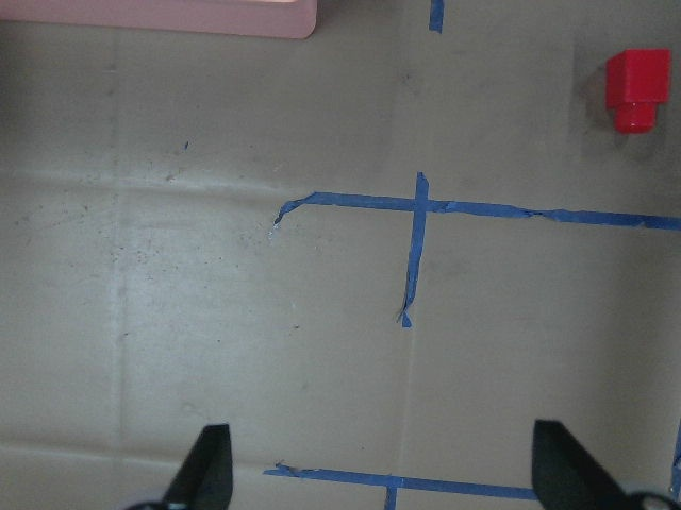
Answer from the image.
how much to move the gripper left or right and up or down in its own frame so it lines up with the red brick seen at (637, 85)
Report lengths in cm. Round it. right: 20 centimeters and up: 16 centimeters
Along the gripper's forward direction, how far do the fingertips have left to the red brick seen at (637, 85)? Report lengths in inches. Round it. around 8 inches
